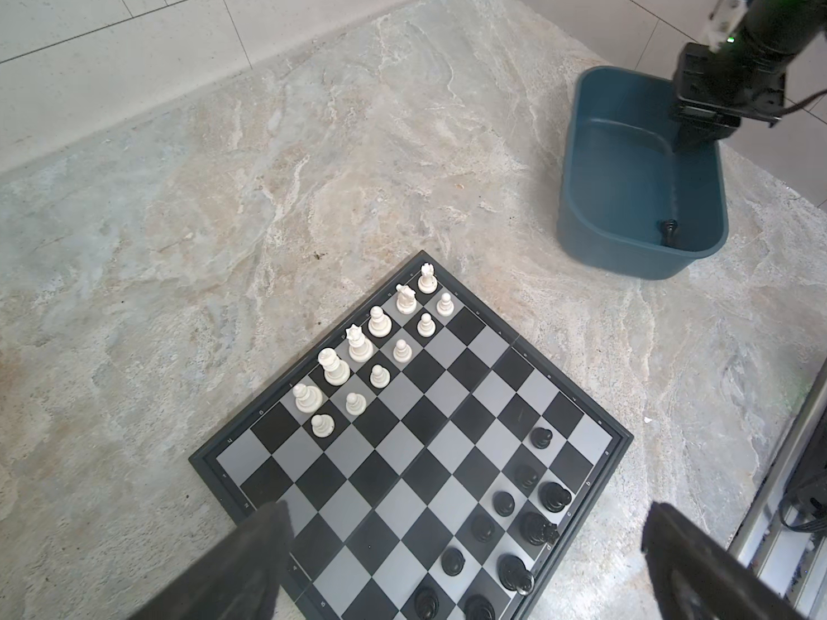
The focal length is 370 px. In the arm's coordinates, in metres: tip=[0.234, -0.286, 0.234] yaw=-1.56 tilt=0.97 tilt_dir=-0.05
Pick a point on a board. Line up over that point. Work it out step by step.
Board: at (411, 471)
Where the gripper would land: (436, 526)
Offset right in the picture ~ -0.021 m
Offset up in the picture ~ 0.034 m
Picture right, in the arm's axes = (cos(yaw), sin(yaw)) = (cos(-1.56), sin(-1.56)) = (0.011, -1.000)
Picture up, in the arm's axes = (-sin(yaw), cos(yaw)) = (1.000, 0.011)
Move = offset right * picture right + offset up * picture up = -0.021 * (0.011, -1.000) + 0.034 * (1.000, 0.011) = (0.034, 0.021) m
New position = tip + move = (0.234, -0.286) + (0.034, 0.021) = (0.268, -0.265) m
Length of the move = sqrt(0.034**2 + 0.021**2) = 0.040 m
Lined up to begin with (within 0.02 m)? 0.040 >= 0.02, so no
